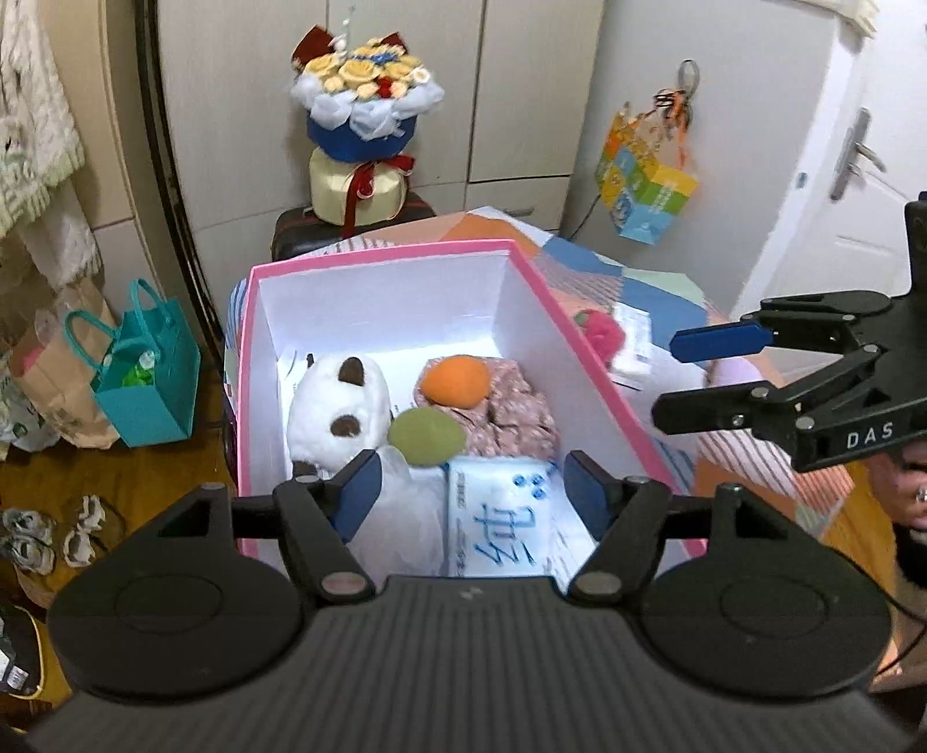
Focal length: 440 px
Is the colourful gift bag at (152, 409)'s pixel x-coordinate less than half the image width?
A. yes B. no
A
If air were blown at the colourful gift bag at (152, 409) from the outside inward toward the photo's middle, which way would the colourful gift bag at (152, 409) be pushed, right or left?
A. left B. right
B
